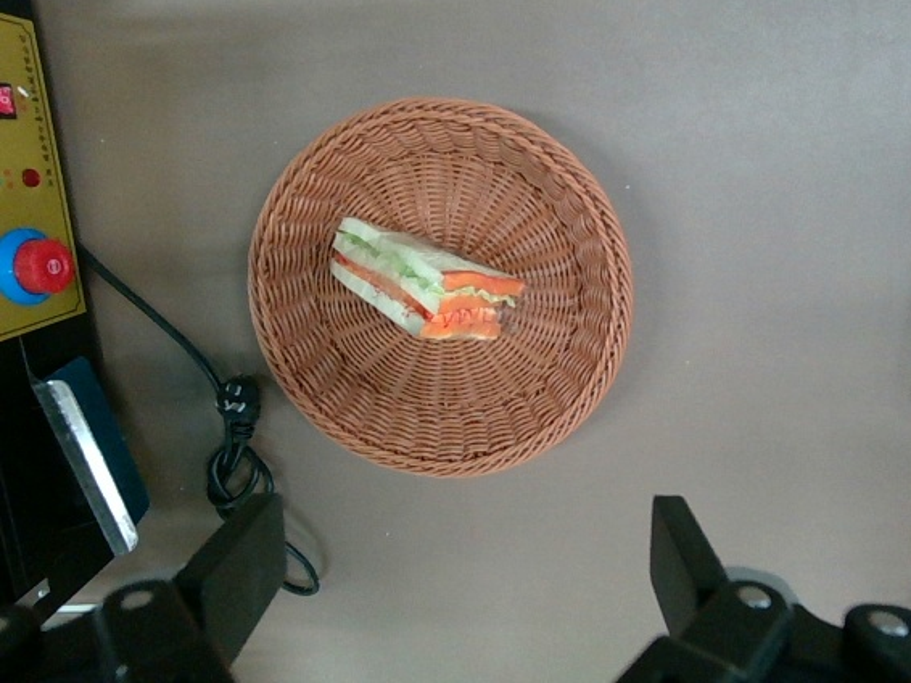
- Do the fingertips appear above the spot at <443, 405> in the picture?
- No.
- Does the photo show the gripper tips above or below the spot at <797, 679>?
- In the photo, the gripper tips are above the spot at <797, 679>.
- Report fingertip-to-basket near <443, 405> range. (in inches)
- Right now, the basket near <443, 405> is 14.9 inches from the gripper tips.
